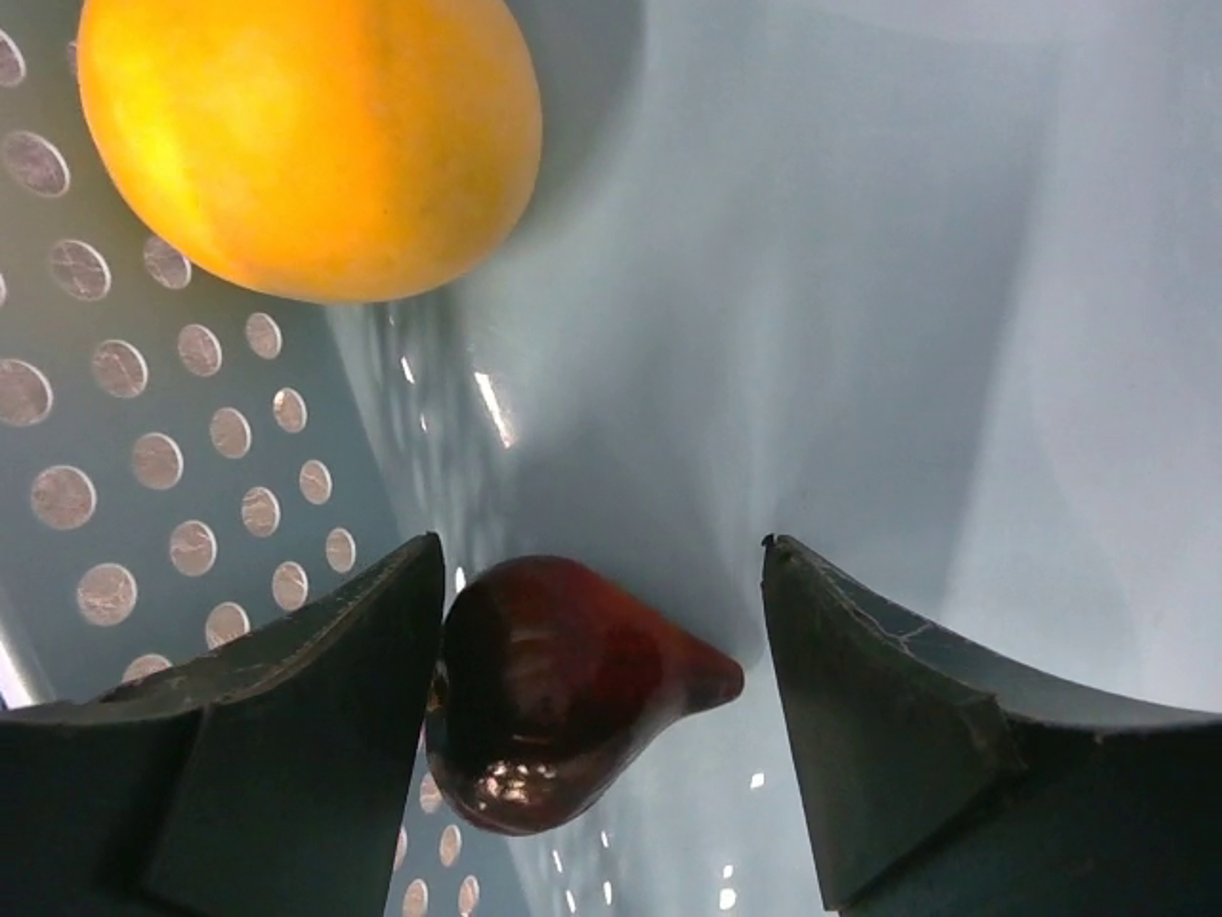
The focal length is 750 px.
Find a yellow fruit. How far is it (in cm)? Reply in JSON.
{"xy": [329, 151], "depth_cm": 9.3}
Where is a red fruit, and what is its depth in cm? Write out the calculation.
Pixel: (562, 673)
Endpoints: (432, 767), (648, 606)
Size in pixels = √((648 − 432)² + (767 − 606)²) = 269 px
Actual size ≈ 4.8 cm
Depth = focal length × actual size / size in pixels = 750 × 4.8 / 269 = 13.4 cm
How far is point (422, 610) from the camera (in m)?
0.13
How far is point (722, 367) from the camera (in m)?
0.14
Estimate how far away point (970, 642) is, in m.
0.09
